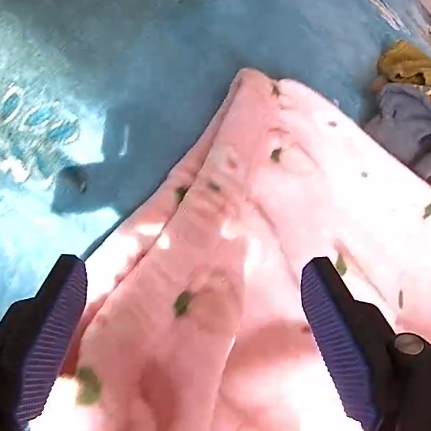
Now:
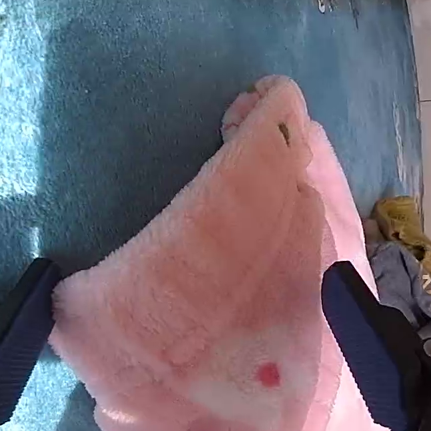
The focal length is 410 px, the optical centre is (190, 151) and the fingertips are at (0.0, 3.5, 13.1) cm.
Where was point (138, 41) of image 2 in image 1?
[138, 85]
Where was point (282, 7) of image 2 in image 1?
out of view
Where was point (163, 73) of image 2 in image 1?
[161, 90]
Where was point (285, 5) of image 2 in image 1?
out of view
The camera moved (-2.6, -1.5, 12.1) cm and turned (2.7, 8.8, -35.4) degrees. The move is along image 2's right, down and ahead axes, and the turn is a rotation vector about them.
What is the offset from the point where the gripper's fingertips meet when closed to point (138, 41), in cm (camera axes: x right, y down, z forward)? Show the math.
In image 1: (138, 85)
Lens distortion: too large to triangulate
Depth ≈ 15.8 cm
Right of the camera ≈ -2.1 cm
Down from the camera ≈ -4.4 cm
Offset = (right, down, depth) - fingertips = (-2.1, -4.4, 15.8) - (0.0, 3.5, 13.1) = (-2.1, -7.9, 2.7) cm
Is that point where the fingertips would close? no
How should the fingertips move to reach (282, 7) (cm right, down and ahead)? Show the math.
In image 1: out of view, so can't triangulate
Depth ≈ 29.6 cm
Right of the camera ≈ 7.1 cm
Down from the camera ≈ -11.2 cm
Offset = (right, down, depth) - fingertips = (7.1, -11.2, 29.6) - (0.0, 3.5, 13.1) = (7.1, -14.7, 16.5) cm
Is that point where the fingertips would close? no
